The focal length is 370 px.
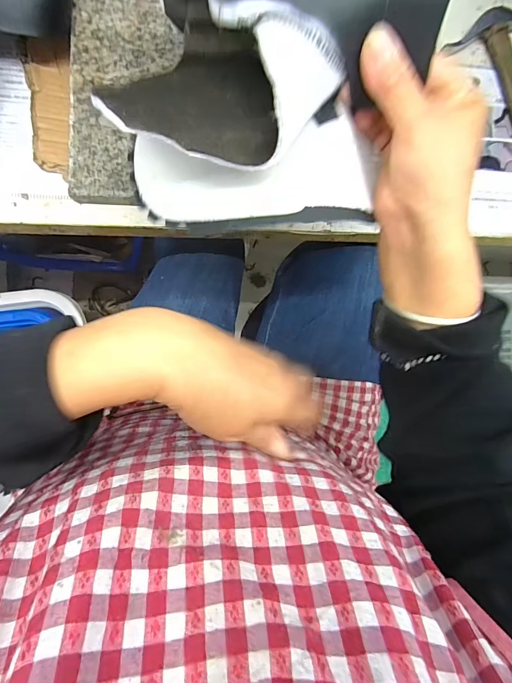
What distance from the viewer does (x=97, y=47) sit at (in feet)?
1.220

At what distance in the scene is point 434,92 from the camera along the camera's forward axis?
22.9 centimetres

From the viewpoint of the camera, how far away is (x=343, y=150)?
25.8 cm

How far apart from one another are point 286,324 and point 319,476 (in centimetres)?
29.1

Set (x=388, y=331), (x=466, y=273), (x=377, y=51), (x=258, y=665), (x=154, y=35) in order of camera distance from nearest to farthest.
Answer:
(x=258, y=665), (x=377, y=51), (x=466, y=273), (x=388, y=331), (x=154, y=35)

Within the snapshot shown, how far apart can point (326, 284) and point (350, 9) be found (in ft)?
1.001

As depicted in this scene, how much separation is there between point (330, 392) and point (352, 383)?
0.105 ft

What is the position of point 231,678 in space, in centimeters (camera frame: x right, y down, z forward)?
(-1.1, 13.6, 15.8)

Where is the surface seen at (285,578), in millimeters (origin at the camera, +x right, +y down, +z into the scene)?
(14, 118, 194)

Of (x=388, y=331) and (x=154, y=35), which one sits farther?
(x=154, y=35)

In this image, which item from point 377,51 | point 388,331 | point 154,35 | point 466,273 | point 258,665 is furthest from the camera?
point 154,35

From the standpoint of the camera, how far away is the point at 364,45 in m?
0.218

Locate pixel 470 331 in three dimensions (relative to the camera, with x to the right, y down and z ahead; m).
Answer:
(0.148, -0.009, 0.264)

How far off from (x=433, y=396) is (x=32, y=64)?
513 millimetres

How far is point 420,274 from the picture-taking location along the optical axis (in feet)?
0.868

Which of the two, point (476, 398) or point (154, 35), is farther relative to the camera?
point (154, 35)

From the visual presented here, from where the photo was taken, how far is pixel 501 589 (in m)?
0.217

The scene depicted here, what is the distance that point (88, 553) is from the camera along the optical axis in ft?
0.588

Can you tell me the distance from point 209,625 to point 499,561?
0.574 ft

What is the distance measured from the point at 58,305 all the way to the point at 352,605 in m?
0.713

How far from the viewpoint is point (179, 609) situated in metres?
0.178

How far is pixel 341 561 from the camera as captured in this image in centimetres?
19.9

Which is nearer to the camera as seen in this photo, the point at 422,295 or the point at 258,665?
the point at 258,665
